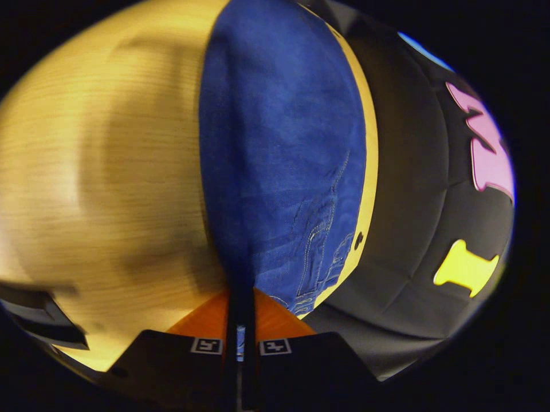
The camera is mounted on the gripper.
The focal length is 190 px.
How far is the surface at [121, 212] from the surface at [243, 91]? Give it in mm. roughly 103 mm
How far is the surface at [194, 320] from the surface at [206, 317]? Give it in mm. roughly 7 mm
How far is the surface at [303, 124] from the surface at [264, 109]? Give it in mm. roughly 44 mm
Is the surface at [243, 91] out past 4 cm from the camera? yes
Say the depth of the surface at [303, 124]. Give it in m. roughly 0.138 m
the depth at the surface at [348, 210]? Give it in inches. roughly 10.5 in
